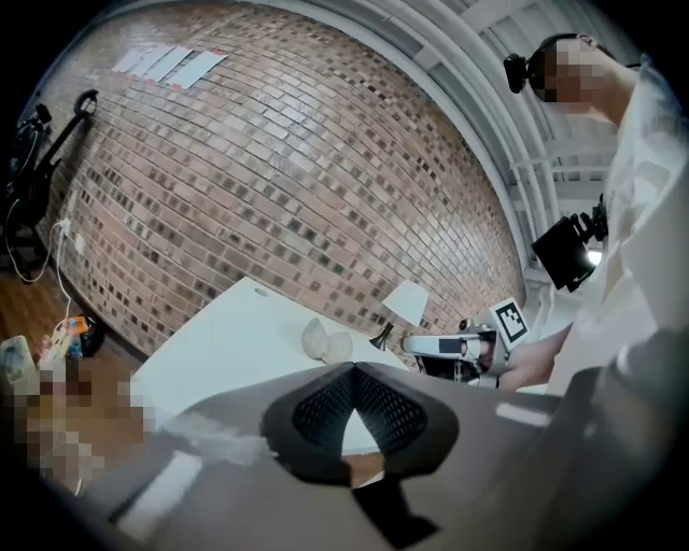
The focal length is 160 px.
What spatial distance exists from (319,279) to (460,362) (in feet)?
1.996

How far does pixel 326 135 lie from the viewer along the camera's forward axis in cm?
59.0

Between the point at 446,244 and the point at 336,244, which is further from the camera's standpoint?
the point at 446,244

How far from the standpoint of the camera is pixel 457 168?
0.879 meters

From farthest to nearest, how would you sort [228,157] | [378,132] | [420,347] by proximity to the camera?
[378,132] > [228,157] > [420,347]

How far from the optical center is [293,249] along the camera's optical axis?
25.65 inches

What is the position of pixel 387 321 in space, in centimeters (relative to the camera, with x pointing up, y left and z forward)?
(-24.6, -22.2, 88.8)

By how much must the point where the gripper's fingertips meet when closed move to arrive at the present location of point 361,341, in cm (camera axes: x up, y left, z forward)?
(-24.2, -5.4, 60.8)

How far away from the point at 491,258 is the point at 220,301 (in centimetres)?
184.5

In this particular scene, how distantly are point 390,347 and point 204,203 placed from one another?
3.896ft

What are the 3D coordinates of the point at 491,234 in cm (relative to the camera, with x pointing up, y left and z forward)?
(38.8, -126.9, 113.5)

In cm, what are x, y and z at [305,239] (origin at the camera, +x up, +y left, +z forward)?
(16.2, 17.9, 66.1)

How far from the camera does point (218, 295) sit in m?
0.573

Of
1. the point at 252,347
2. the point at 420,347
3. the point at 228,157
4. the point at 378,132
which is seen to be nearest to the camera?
the point at 420,347

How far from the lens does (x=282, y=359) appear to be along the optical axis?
0.300 metres

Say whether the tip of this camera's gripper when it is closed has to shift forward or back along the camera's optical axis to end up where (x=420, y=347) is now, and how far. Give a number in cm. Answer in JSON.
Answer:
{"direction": "forward", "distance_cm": 8.2}

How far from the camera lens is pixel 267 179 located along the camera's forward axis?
0.556m

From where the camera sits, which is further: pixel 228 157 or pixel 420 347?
pixel 228 157

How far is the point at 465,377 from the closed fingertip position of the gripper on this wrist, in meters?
0.201

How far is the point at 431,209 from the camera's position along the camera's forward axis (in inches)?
33.57

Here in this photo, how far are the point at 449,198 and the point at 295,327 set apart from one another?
1138 mm

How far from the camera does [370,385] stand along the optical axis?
8.5cm

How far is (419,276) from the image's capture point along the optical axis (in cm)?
90.7

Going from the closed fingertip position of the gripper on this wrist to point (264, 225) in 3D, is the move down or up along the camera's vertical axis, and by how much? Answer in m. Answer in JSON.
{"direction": "up", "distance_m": 0.264}

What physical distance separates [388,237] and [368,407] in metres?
0.783

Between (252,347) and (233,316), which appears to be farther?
(233,316)

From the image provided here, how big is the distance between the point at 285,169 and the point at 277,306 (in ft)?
1.798
